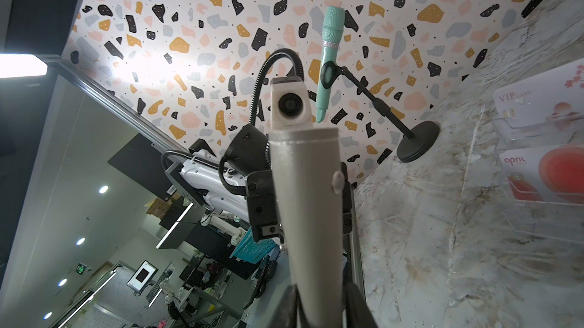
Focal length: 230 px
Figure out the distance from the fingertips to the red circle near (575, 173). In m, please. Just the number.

0.259

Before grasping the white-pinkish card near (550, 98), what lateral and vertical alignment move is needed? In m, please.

0.222 to the right, 0.041 up

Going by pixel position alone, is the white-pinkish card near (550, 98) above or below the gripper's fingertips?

above

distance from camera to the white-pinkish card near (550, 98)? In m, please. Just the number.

0.226

